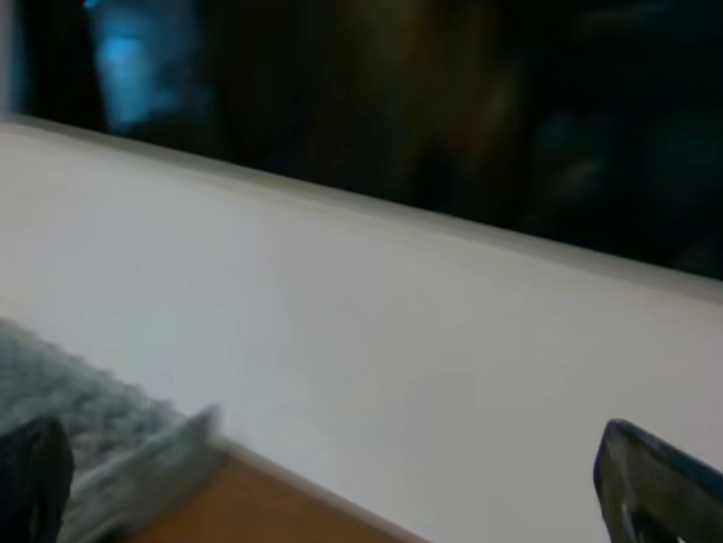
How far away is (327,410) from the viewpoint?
66.9cm

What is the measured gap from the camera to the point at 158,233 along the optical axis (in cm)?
74.7

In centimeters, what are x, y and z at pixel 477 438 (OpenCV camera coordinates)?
(12.7, 18.4, 59.5)

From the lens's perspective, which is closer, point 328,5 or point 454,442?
point 454,442

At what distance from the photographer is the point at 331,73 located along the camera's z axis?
66.0 cm

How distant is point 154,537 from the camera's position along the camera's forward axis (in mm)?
557

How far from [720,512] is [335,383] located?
60.5 centimetres

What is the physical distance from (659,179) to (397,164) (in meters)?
0.27

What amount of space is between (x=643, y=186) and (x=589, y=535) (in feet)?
1.17

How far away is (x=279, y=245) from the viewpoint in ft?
2.19

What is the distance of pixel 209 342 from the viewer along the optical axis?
73.2 cm

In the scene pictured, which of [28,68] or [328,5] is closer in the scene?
[328,5]

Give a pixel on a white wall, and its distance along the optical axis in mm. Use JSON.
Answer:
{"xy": [464, 371], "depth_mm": 591}

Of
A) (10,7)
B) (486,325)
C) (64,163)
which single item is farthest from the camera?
(10,7)

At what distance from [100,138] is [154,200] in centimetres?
17.8

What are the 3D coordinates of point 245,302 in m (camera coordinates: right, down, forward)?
(-0.155, 0.041, 0.699)

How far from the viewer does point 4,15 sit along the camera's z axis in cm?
86.8

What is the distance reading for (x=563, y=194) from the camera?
56.6cm
